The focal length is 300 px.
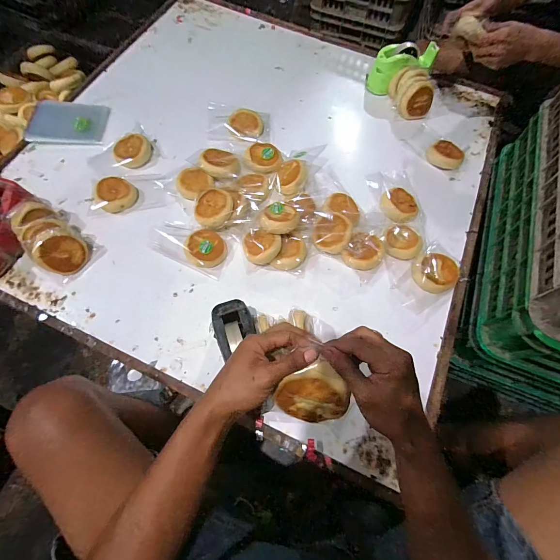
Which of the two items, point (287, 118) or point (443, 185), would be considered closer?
point (443, 185)

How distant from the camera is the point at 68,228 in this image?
27.25 inches

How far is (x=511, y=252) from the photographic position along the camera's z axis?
0.608 metres

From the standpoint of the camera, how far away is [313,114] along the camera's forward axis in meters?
0.946

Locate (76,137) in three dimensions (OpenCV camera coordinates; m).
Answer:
(-0.603, -0.421, 0.889)

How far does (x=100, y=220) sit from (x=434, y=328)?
0.838m

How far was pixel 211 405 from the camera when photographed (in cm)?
32.6

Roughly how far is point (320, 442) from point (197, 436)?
33.1 cm

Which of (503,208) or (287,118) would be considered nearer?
(503,208)

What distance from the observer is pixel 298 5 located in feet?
4.730

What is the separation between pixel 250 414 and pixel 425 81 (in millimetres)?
959

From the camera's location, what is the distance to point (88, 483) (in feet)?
1.192

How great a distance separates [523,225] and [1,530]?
1.337 m

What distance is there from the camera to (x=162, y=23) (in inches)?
42.09

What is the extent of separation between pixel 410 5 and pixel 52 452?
1.639 m

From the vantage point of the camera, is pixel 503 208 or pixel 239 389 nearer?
pixel 239 389

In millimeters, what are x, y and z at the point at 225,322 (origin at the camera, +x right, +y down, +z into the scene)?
(-101, 80, 561)

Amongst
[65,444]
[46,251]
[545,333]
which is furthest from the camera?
[46,251]

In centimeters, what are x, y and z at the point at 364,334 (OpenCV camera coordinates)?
(10.0, 6.5, 35.6)

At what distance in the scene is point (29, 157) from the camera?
830 mm

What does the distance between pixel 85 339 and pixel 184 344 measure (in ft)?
0.678

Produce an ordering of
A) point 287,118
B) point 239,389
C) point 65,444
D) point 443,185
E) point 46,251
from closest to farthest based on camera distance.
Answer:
point 239,389 < point 65,444 < point 46,251 < point 443,185 < point 287,118

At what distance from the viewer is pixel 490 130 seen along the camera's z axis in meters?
0.881
